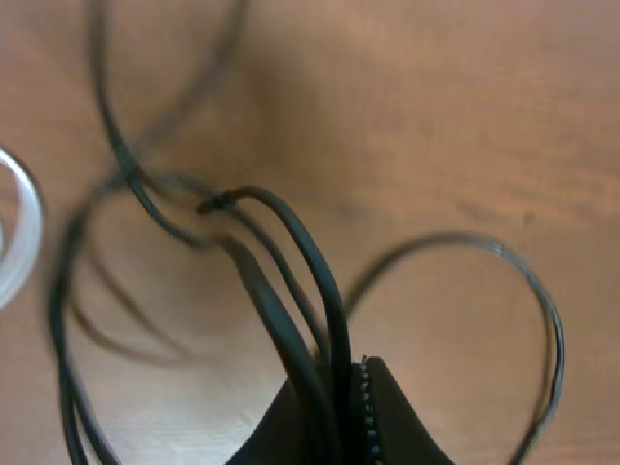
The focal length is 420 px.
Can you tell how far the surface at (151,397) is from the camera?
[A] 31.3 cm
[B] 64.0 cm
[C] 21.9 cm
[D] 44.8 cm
C

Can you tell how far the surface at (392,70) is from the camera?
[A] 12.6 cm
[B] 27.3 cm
B

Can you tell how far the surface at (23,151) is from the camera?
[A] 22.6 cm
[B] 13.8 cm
A

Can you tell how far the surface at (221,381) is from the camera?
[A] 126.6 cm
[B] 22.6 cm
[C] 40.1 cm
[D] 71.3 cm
B

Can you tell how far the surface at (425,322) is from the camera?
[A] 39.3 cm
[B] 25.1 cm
B

